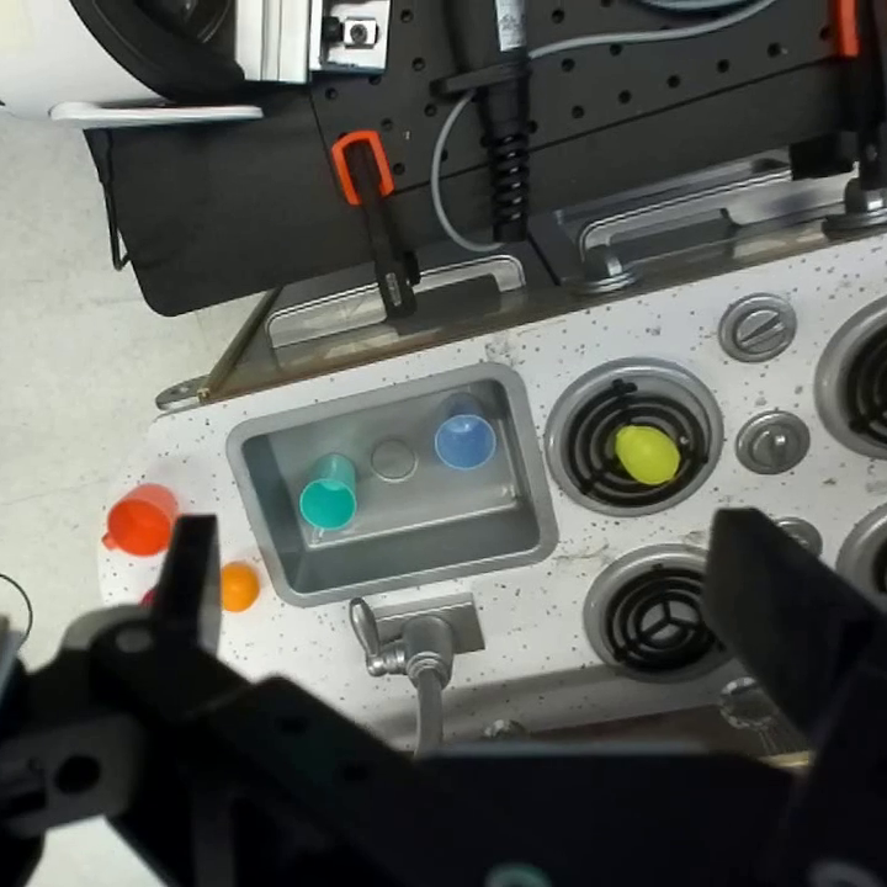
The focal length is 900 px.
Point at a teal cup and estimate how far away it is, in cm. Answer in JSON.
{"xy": [329, 503], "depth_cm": 79.1}
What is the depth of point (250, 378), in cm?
79.6
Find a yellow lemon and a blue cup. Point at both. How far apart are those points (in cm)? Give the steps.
Yellow lemon: at (646, 451), depth ≈ 68.0 cm
Blue cup: at (466, 435), depth ≈ 73.7 cm
Gap across the image ≈ 12.6 cm
Depth gap = 73.7 - 68.0 = 5.7 cm
Distance = sqrt(gap across the image^2 + depth gap^2) = sqrt(12.6^2 + 5.7^2) = 13.8 cm
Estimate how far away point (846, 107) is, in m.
0.488
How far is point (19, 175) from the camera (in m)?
1.261
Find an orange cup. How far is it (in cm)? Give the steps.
Position in the image: (143, 515)
Edge pixels: (132, 554), (150, 484)
Apparent span = sqrt((150 - 132)^2 + (554 - 484)^2) = 72 px
True span ≈ 6.3 cm
Distance from the camera = focal length * true span / apparent span = 900 * 6.3 / 72 = 78.8 cm
